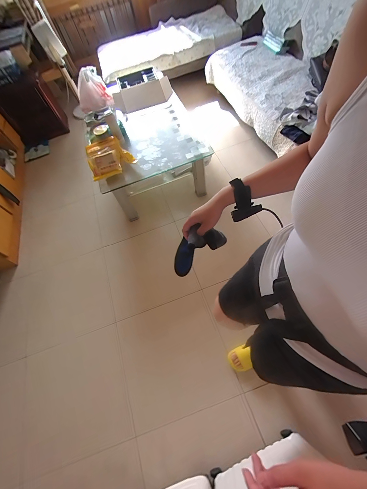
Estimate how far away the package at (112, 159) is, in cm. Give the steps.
Edges: (93, 176), (137, 160)
True span ≈ 31.7 cm
Apparent span = √((137 - 93)² + (176 - 160)²) = 47 px
Focal length ≈ 220 px
Depth = focal length · true span / apparent span = 220 · 31.7 / 47 = 148.4 cm
